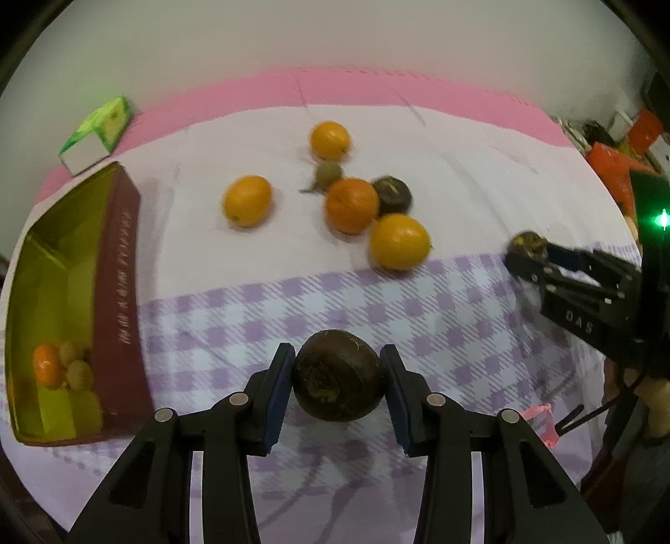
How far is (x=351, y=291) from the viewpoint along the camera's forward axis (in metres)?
0.17

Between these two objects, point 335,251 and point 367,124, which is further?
point 367,124

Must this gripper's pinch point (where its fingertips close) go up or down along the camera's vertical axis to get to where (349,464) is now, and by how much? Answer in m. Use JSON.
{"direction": "down", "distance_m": 0.068}

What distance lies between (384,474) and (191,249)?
202 millimetres

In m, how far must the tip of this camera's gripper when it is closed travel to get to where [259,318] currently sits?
0.05

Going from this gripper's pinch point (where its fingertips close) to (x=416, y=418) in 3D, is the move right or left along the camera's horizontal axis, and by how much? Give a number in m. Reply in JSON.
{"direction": "right", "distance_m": 0.025}

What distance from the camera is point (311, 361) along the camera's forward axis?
0.10 metres

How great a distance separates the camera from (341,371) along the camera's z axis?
96mm

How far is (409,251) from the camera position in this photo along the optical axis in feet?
0.50

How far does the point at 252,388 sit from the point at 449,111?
420 mm

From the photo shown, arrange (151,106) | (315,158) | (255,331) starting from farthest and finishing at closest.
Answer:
(151,106), (315,158), (255,331)

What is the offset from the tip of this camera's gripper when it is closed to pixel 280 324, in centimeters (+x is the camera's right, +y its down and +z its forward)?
(-3.4, -1.0, 2.2)

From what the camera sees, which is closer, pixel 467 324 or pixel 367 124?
pixel 467 324

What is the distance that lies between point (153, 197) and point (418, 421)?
0.894ft

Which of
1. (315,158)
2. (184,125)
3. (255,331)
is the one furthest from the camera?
(184,125)

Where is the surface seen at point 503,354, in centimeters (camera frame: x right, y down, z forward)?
(12.1, 5.1, 15.2)

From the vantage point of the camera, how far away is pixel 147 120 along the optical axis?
273 millimetres

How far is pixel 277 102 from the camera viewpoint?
0.896 feet

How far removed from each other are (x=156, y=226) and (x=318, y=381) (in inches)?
7.61

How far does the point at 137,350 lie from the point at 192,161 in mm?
194

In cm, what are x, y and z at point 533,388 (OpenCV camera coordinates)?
(15.1, 8.0, 14.1)

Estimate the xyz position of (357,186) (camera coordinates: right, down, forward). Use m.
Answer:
(0.014, -0.065, 0.162)

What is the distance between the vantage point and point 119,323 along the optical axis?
0.392 ft

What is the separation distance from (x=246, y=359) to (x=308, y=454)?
0.07m

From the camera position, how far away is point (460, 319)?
0.532 feet

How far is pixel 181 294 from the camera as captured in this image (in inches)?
6.15
